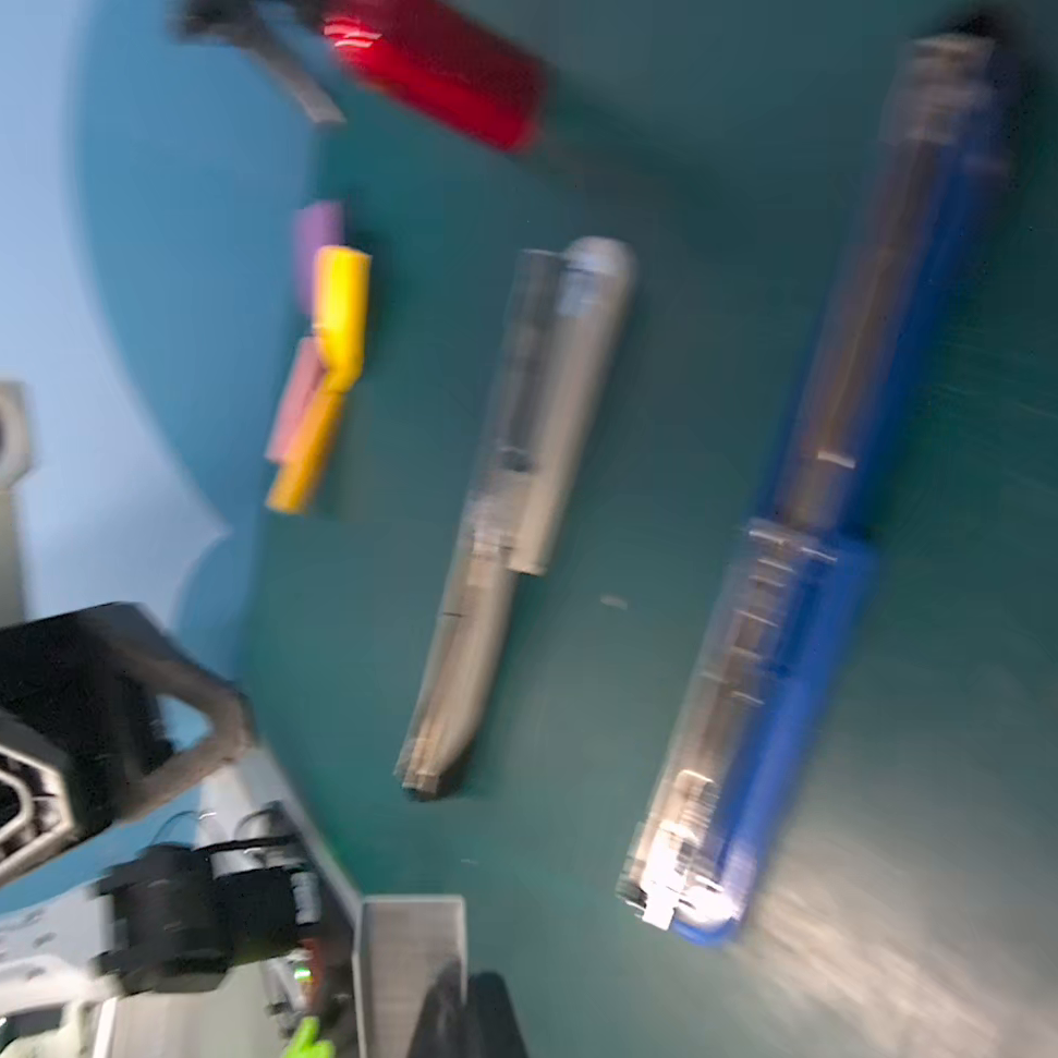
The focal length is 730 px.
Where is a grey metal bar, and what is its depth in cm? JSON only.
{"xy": [512, 510], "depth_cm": 36.6}
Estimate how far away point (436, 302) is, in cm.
48.2
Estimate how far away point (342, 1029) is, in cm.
47.8
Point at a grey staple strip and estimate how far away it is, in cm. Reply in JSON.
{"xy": [514, 404], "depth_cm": 35.4}
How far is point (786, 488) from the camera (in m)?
0.238
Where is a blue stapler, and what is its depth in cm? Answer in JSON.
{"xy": [812, 510], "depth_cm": 23.1}
